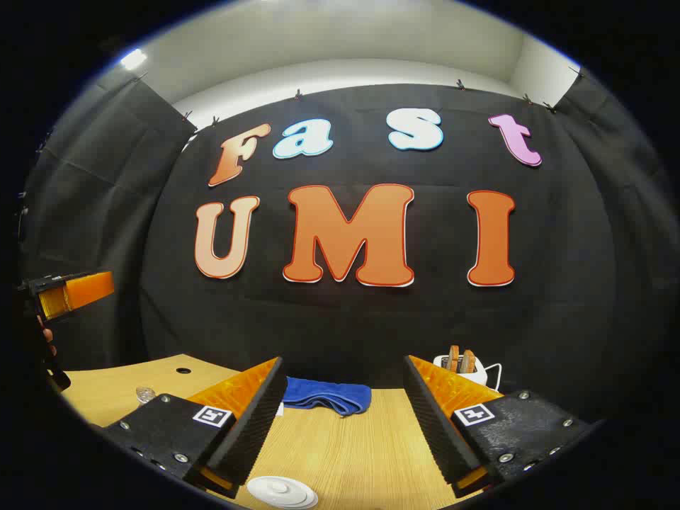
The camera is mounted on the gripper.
Prompt: The folded blue cloth at (326,395) is how far from the camera?
(A) 452 millimetres
(B) 867 millimetres
(C) 235 millimetres
Response: A

Prompt: Is it the surface at (342,134) or the white toaster at (461,365) that's closer to the camera?
(A) the white toaster at (461,365)
(B) the surface at (342,134)
Response: A

Prompt: What depth would a depth sensor at the camera report for the surface at (386,420)?
(A) 388 millimetres
(B) 728 millimetres
(C) 206 millimetres
Response: A

Prompt: The surface at (212,395) is how far from the camera?
(A) 44 millimetres
(B) 77 millimetres
Response: B

Prompt: Is it more than 490 millimetres from the camera to the surface at (222,192)?
(A) Yes
(B) No
Response: A

Prompt: What's the depth of the surface at (384,272) in this frame?
(A) 551 millimetres
(B) 282 millimetres
Response: A

